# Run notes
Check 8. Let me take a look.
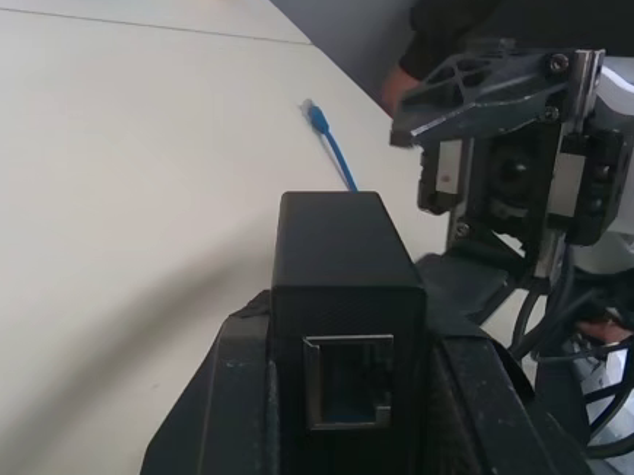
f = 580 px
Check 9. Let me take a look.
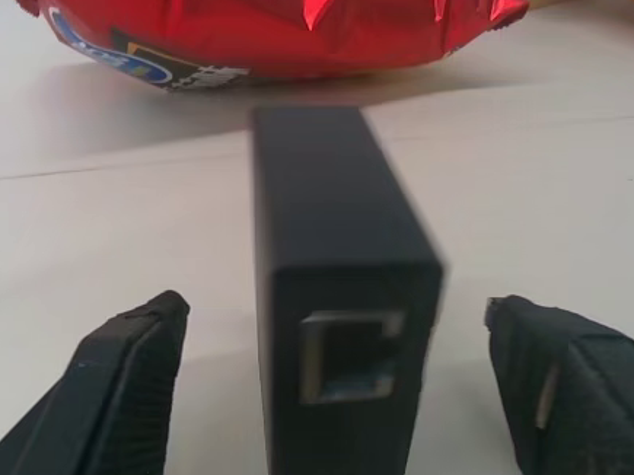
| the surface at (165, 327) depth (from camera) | 88 millimeters |
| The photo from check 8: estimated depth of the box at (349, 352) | 72 millimeters |
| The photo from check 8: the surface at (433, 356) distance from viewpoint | 75 millimeters |
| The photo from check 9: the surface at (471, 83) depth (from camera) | 266 millimeters |
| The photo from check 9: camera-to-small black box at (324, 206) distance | 76 millimeters |
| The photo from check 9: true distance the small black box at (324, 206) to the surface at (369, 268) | 14 millimeters |
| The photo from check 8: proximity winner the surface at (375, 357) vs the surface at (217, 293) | the surface at (375, 357) |
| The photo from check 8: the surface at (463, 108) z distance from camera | 156 millimeters |
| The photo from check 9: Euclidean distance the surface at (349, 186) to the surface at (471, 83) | 205 millimeters |
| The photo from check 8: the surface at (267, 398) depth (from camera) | 66 millimeters |
